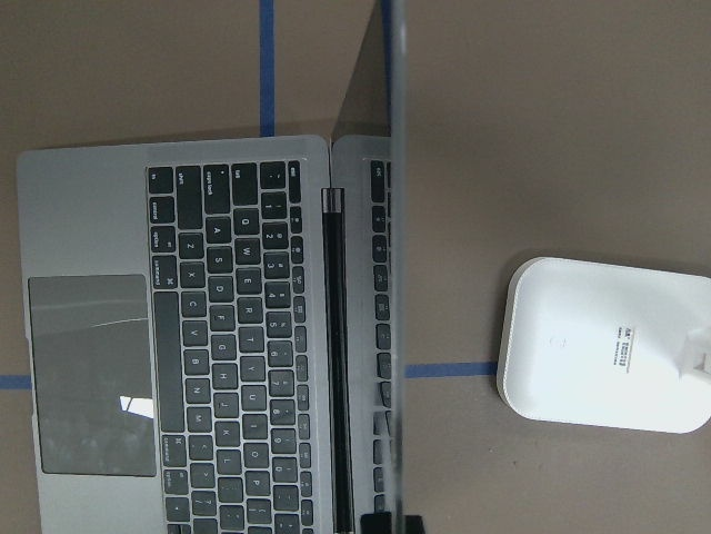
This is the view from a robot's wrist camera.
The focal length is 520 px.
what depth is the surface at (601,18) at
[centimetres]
In this image, the depth of the surface at (601,18) is roughly 37.8 cm.
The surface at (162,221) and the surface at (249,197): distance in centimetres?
The straight-line distance between the surface at (162,221) and the surface at (249,197) is 6.1 cm.
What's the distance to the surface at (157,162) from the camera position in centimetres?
The surface at (157,162) appears at a camera distance of 34.9 cm.
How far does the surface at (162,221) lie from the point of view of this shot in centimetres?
The surface at (162,221) lies at roughly 35.1 cm from the camera.
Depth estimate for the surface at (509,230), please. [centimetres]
Measured from the camera, the surface at (509,230) is 37.9 cm away.
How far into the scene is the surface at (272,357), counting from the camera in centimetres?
In this image, the depth of the surface at (272,357) is roughly 36.2 cm.
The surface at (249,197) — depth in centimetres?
Measured from the camera, the surface at (249,197) is 35.5 cm away.
